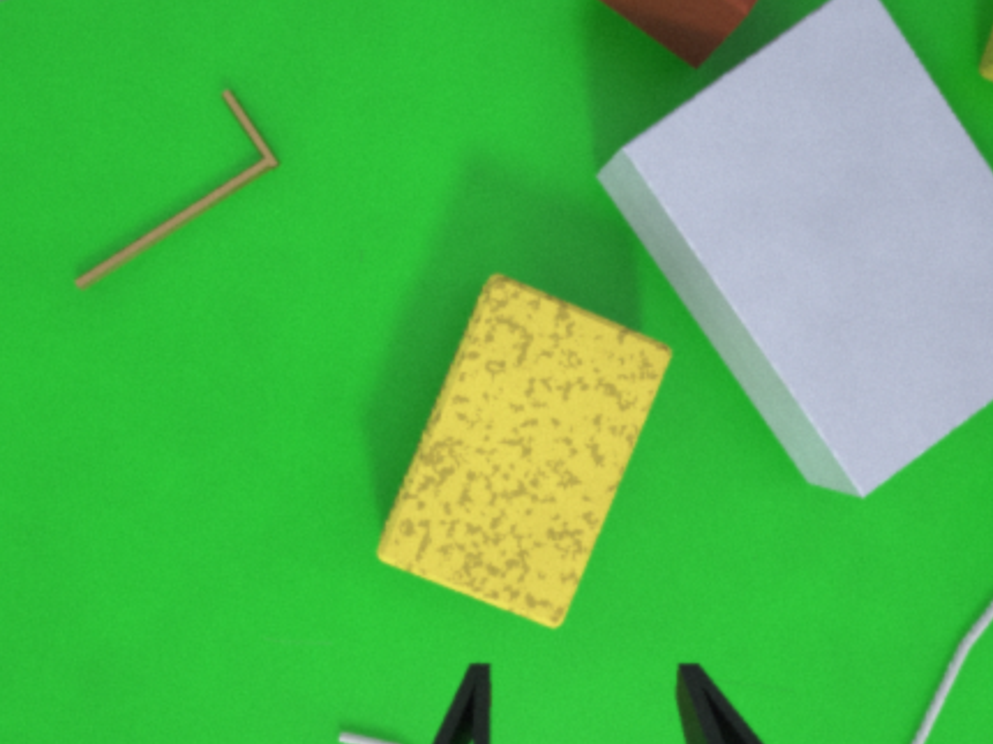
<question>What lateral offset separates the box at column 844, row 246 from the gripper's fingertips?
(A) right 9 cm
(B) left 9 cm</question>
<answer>(A) right 9 cm</answer>
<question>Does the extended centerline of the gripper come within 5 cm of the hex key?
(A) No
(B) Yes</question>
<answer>(A) No</answer>
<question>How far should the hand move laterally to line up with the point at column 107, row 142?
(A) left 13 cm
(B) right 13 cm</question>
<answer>(A) left 13 cm</answer>
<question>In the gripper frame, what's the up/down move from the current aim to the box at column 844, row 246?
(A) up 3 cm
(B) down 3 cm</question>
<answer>(A) up 3 cm</answer>
